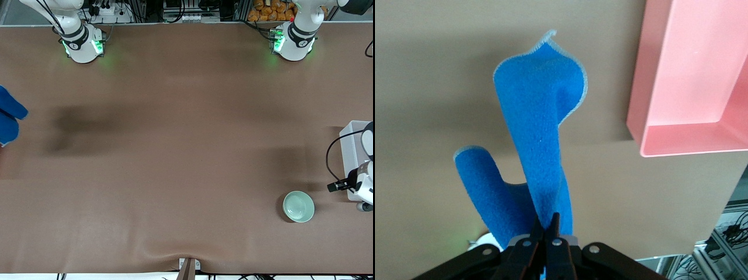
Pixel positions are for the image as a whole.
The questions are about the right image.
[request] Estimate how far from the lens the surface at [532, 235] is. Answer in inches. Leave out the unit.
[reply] 5.0
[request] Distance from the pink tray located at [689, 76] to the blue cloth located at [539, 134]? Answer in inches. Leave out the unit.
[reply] 16.6
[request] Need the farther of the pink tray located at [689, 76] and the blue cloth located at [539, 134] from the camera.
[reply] pink tray
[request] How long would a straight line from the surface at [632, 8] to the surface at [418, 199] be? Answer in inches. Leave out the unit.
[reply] 24.0
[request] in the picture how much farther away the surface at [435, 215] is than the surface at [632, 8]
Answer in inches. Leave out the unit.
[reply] 7.7
